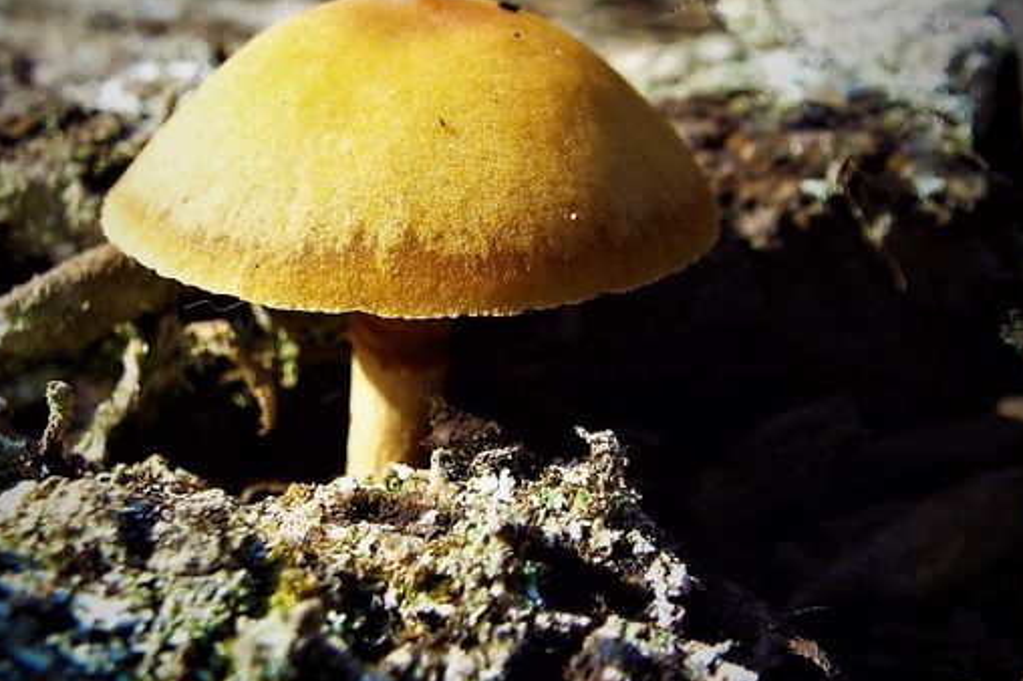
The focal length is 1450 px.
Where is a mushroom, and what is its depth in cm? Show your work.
Pixel: (413, 186)
Edges: (109, 198), (701, 176)
Apparent size = √((701 − 109)² + (198 − 176)²) = 592 px
Physical size ≈ 2.8 cm
Distance from the camera = focal length × physical size / apparent size = 1450 × 2.8 / 592 = 6.9 cm
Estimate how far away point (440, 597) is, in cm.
6.2
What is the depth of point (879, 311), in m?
0.09
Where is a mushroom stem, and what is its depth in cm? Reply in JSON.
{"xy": [393, 389], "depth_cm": 7.6}
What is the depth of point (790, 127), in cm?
8.9
